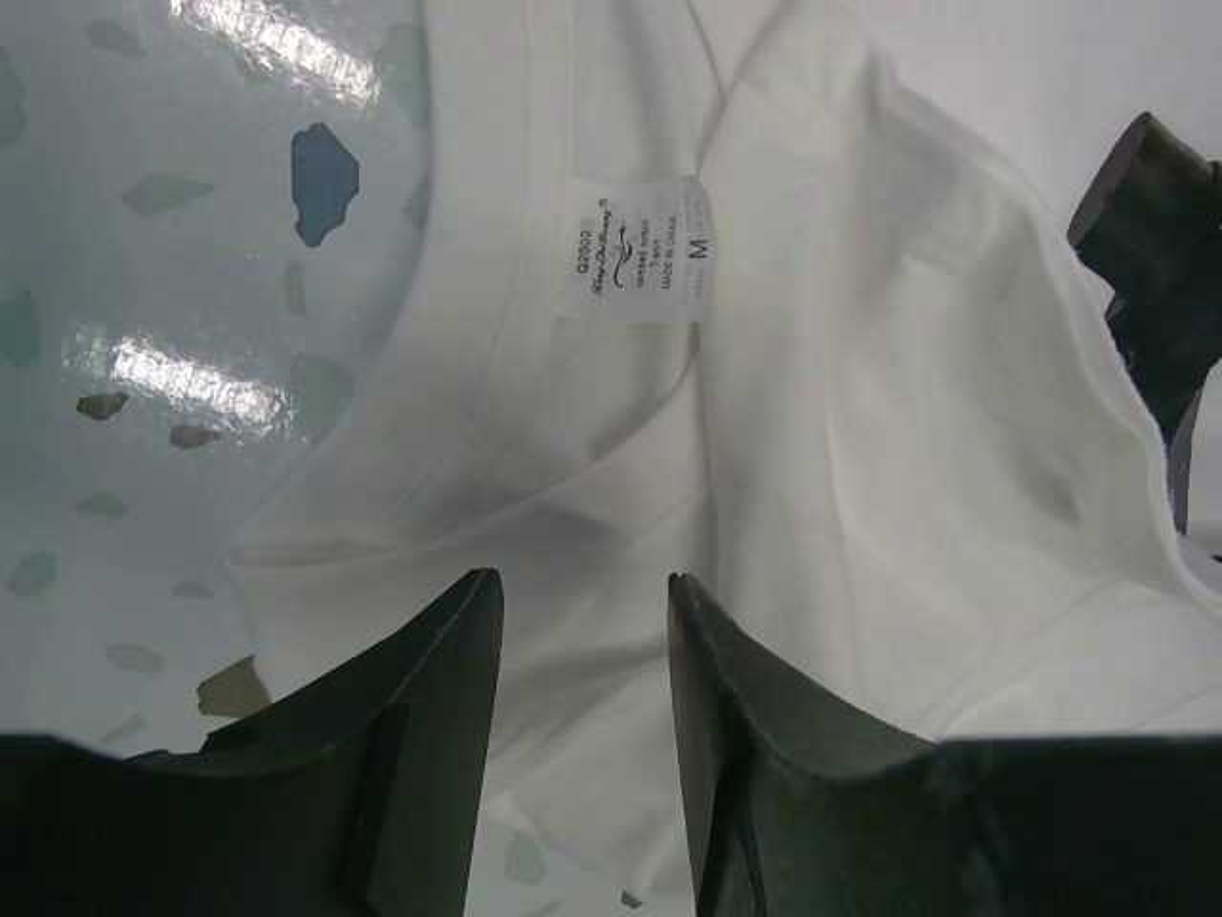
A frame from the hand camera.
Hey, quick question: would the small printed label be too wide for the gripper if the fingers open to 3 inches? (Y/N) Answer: N
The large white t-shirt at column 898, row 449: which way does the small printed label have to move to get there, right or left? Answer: Right
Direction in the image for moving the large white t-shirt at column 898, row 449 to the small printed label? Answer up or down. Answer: Up
